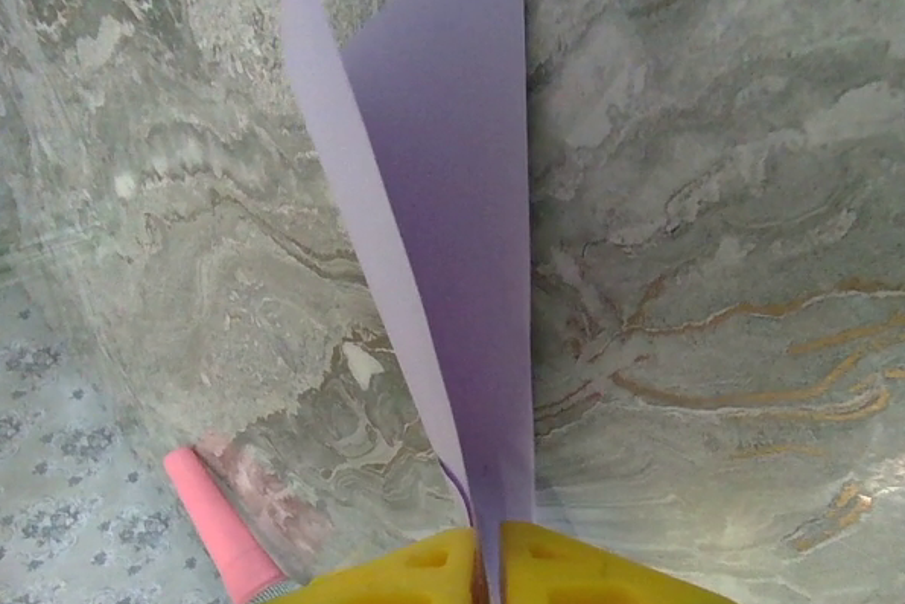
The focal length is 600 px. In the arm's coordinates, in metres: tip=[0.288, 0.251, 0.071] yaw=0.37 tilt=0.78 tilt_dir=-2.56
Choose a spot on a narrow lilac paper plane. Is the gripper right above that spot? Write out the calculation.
Narrow lilac paper plane: pixel (415, 116)
Where the gripper would land: (665, 390)
Error right in the picture ≈ -0.062 m
Error up in the picture ≈ 0.049 m
Picture right, in the arm's axes = (cos(yaw), sin(yaw)) = (cos(0.37), sin(0.37)) = (0.932, 0.362)
Picture up, in the arm's axes = (-sin(yaw), cos(yaw)) = (-0.362, 0.932)
Move = error right × picture right + error up × picture up = -0.062 × (0.932, 0.362) + 0.049 × (-0.362, 0.932) = (-0.076, 0.023) m
New position = tip + move = (0.288, 0.251) + (-0.076, 0.023) = (0.212, 0.274) m
Length of the move = √((-0.076)² + 0.023²) = 0.079 m
Lined up (within 0.02 m)? 0.079 ≥ 0.02, so no
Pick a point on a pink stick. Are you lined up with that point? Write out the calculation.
Pink stick: pixel (247, 571)
Where the gripper would land: (665, 390)
Error right in the picture ≈ -0.236 m
Error up in the picture ≈ -0.260 m
Picture right, in the arm's axes = (cos(yaw), sin(yaw)) = (cos(0.37), sin(0.37)) = (0.932, 0.362)
Picture up, in the arm's axes = (-sin(yaw), cos(yaw)) = (-0.362, 0.932)
Move = error right × picture right + error up × picture up = -0.236 × (0.932, 0.362) + (-0.260) × (-0.362, 0.932) = (-0.126, -0.328) m
New position = tip + move = (0.288, 0.251) + (-0.126, -0.328) = (0.162, -0.077) m
Length of the move = √((-0.126)² + (-0.328)²) = 0.351 m
Lined up (within 0.02 m)? 0.351 ≥ 0.02, so no
